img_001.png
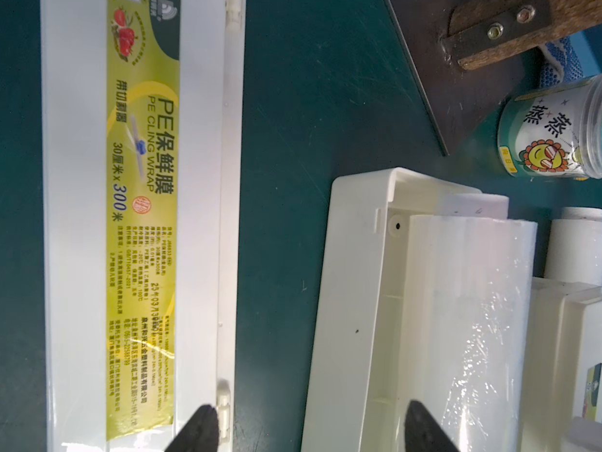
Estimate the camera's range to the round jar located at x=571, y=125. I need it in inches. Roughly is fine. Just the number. 11
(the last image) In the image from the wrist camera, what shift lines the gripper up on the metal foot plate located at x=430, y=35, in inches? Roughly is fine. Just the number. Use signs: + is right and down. (4, -4)
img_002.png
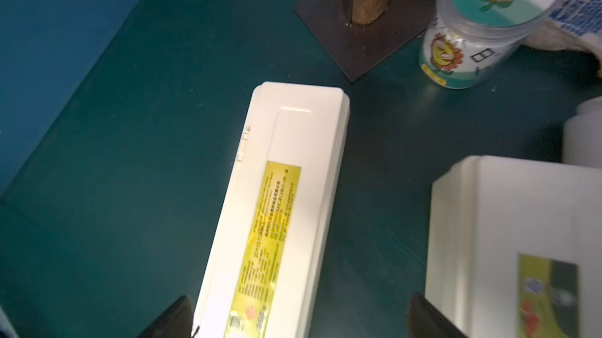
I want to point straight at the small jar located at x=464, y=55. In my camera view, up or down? up
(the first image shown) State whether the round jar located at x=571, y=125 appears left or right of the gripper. right
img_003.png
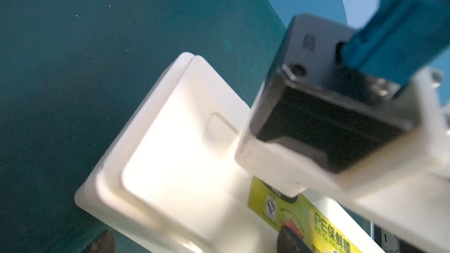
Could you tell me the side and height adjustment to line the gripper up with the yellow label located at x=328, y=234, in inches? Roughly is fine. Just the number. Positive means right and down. (3, 1)
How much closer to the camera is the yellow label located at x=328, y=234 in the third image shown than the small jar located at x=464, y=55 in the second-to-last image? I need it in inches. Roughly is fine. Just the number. 4
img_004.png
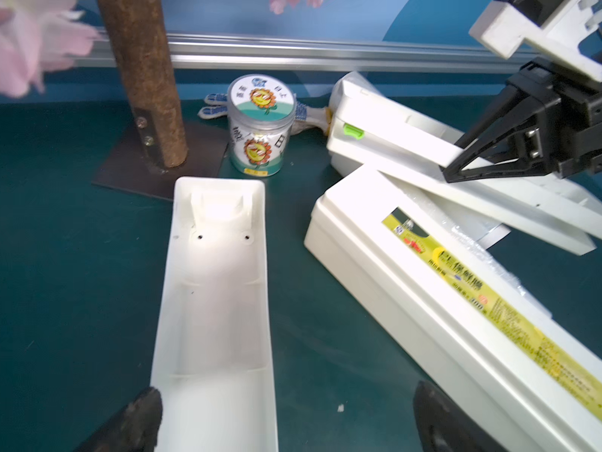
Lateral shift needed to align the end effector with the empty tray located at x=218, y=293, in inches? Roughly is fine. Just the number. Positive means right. -3
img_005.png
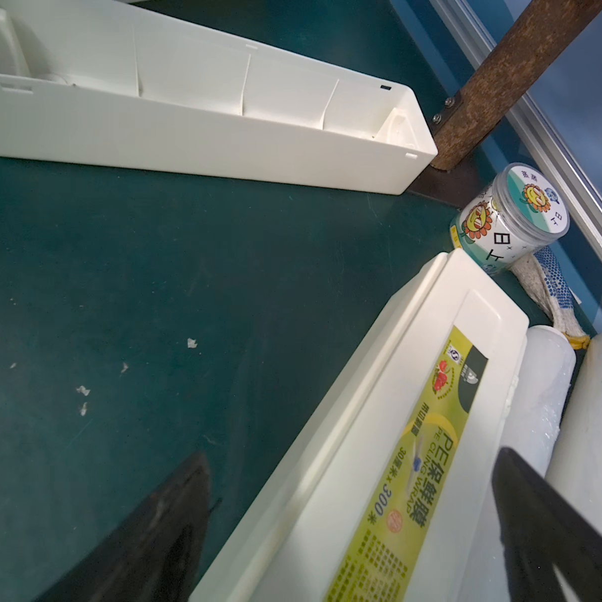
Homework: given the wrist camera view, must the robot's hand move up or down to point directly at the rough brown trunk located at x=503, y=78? up
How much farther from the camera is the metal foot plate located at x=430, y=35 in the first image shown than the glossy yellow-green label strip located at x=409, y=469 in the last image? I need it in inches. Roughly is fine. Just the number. 4
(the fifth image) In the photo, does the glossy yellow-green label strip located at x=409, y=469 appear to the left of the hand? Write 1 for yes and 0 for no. 0
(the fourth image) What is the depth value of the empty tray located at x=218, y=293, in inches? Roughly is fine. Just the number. 10
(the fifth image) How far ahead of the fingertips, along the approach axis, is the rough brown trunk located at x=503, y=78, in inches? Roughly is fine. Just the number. 12
